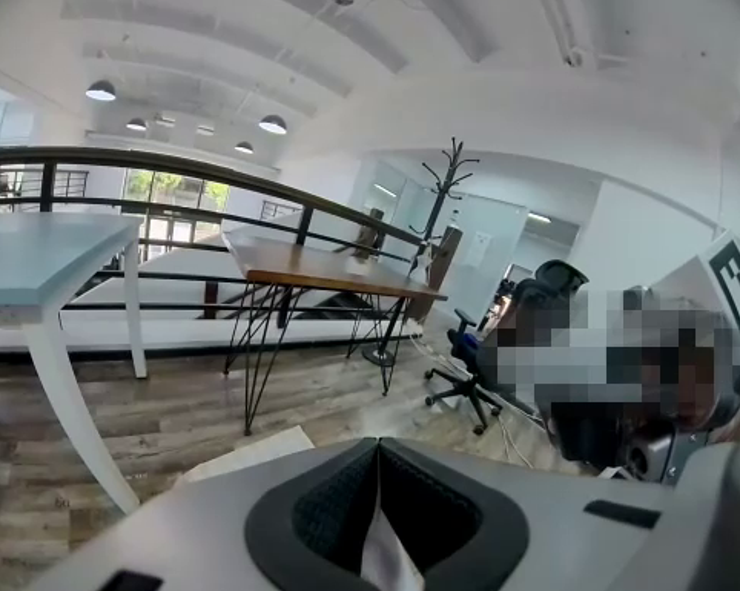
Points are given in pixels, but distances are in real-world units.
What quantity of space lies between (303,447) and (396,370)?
1.03m

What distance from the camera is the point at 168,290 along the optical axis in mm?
1177

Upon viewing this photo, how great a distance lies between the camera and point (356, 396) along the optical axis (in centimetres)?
131.9

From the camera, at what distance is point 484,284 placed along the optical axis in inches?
155.26

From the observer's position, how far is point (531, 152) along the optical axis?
180.2cm

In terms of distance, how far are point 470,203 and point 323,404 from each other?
4351 mm

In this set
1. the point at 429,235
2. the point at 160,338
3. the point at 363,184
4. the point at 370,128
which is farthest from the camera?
the point at 363,184

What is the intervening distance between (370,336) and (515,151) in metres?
2.31

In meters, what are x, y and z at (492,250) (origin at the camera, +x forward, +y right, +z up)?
(3.862, 2.150, 0.834)

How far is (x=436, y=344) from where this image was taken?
2590 mm

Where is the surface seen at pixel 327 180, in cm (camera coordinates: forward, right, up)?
(454.7, -85.1, 235.0)

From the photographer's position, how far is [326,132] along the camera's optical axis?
457.8 centimetres

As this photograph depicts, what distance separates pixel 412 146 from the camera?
9.672 ft

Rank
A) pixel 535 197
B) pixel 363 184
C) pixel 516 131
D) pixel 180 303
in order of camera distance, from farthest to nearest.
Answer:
pixel 363 184, pixel 535 197, pixel 516 131, pixel 180 303

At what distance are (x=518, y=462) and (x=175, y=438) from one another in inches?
72.73

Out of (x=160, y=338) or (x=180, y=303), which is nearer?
(x=160, y=338)

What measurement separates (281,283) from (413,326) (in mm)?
2393

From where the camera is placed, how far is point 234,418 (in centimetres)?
87.9

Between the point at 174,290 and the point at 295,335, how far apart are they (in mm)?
855

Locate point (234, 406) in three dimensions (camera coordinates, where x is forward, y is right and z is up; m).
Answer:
(0.942, -0.656, -0.510)

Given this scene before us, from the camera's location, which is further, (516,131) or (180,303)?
(516,131)

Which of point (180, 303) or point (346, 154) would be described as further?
point (346, 154)

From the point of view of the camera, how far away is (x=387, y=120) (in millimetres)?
3303
